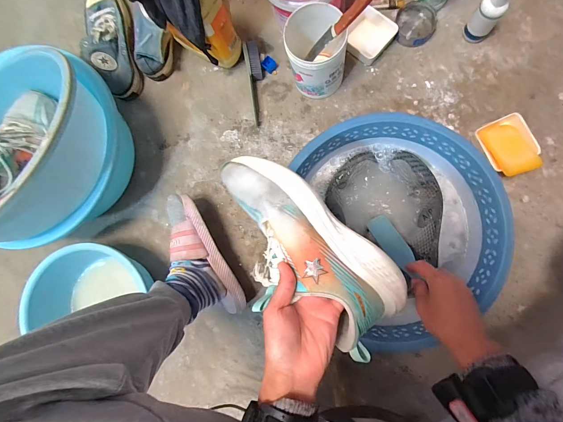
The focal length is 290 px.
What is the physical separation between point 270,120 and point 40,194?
410 millimetres

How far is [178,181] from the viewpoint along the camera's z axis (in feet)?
2.100

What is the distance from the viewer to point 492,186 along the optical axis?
0.422 meters

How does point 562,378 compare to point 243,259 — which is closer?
point 562,378

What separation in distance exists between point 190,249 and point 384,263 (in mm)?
349

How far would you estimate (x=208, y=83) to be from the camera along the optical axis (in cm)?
65.7

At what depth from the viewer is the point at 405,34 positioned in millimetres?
599

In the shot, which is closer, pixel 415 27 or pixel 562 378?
pixel 562 378

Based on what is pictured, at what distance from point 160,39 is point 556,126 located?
80.4cm

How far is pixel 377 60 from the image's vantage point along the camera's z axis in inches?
23.42

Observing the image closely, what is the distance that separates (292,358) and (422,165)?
38.1 cm

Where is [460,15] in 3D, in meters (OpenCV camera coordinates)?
(0.375, -0.408, 0.584)

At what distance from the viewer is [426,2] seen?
56.9 cm

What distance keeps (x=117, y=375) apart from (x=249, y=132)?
1.582 ft

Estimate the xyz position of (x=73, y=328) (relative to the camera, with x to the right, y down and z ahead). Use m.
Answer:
(-0.212, 0.120, 0.315)

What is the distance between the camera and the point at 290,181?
1.091 feet

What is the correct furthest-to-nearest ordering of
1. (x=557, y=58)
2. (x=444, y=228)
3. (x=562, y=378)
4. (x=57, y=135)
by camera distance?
(x=557, y=58)
(x=444, y=228)
(x=57, y=135)
(x=562, y=378)

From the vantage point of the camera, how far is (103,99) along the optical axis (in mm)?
554

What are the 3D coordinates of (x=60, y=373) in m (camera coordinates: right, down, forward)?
(-0.168, 0.124, 0.237)

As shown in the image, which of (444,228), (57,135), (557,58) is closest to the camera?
(57,135)

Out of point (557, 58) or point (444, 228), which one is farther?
point (557, 58)

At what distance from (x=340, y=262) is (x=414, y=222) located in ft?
0.814

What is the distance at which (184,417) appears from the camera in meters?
0.282
